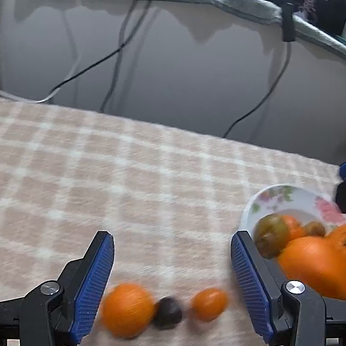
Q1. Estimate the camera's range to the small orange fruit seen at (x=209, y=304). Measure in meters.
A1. 0.172 m

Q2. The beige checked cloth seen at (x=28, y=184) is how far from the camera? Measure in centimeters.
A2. 21.7 cm

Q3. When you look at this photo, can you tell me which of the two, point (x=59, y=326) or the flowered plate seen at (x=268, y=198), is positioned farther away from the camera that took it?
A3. The flowered plate seen at (x=268, y=198)

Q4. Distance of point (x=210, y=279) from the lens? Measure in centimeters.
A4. 20.7 cm

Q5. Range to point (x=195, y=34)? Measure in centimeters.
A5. 39.4 cm

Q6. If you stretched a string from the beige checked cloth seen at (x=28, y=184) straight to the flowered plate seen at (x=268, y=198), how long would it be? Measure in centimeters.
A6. 23.4 cm

